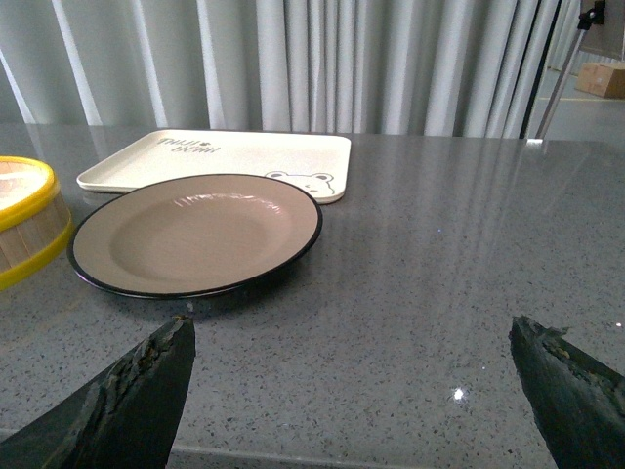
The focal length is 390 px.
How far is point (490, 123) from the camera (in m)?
0.765
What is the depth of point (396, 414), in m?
0.243
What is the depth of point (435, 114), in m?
0.771
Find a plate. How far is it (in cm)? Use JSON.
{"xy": [196, 234], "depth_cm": 39.4}
